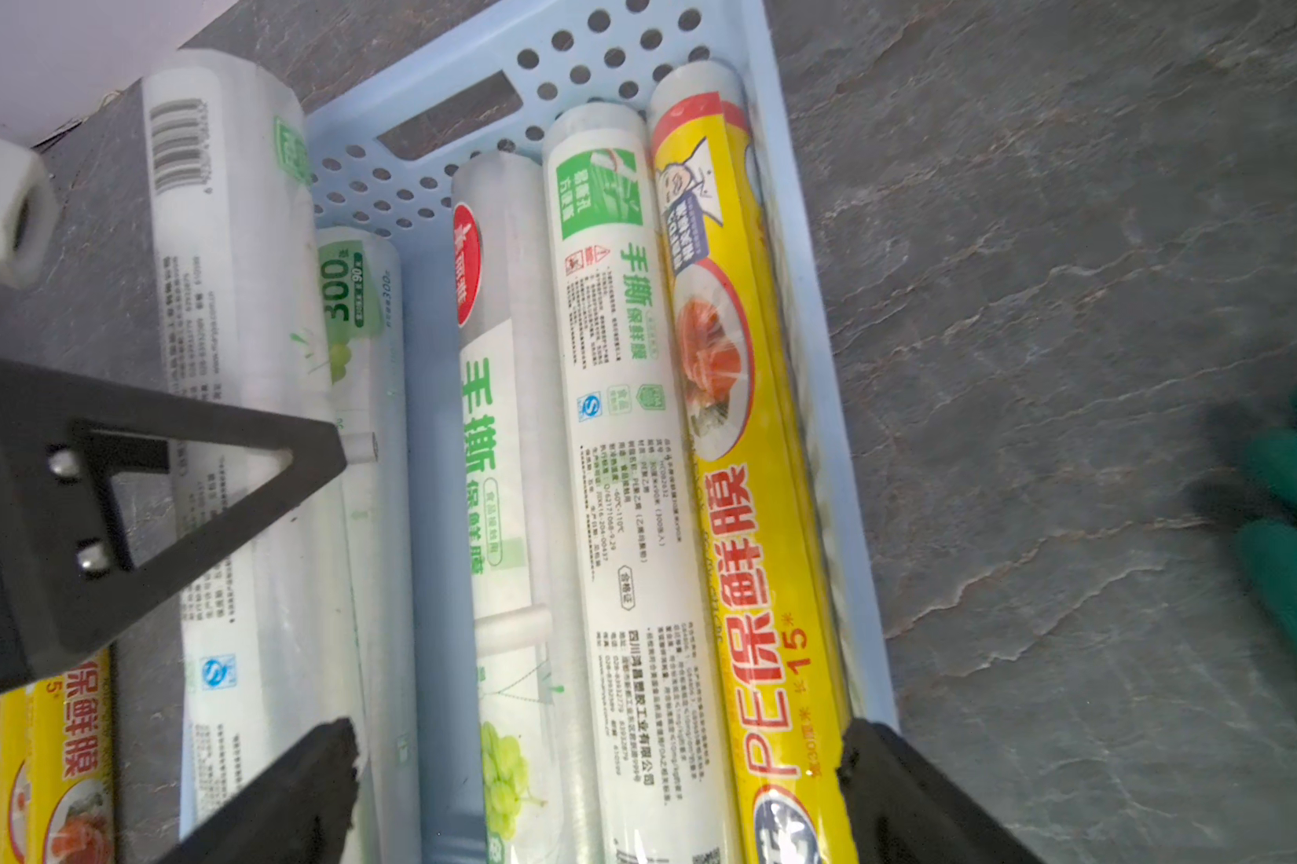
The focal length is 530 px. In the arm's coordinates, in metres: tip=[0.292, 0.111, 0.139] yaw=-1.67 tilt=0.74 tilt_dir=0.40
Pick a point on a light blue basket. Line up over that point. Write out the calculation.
Light blue basket: pixel (378, 191)
Where the gripper would land: (699, 670)
Gap right in the image ≈ -0.149 m
Gap up in the image ≈ 0.196 m
Image right, in the arm's axes = (cos(yaw), sin(yaw)) = (cos(-1.67), sin(-1.67)) = (-0.099, -0.995)
Image up, in the arm's axes = (-sin(yaw), cos(yaw)) = (0.995, -0.099)
Move = gap right * image right + gap up * image up = -0.149 * (-0.099, -0.995) + 0.196 * (0.995, -0.099) = (0.210, 0.129) m
Target = tip + move = (0.292, 0.111) + (0.210, 0.129) = (0.502, 0.240) m
Distance to move = sqrt(0.210^2 + 0.129^2) = 0.246 m
Lined up to begin with (within 0.02 m)? 0.246 >= 0.02, so no
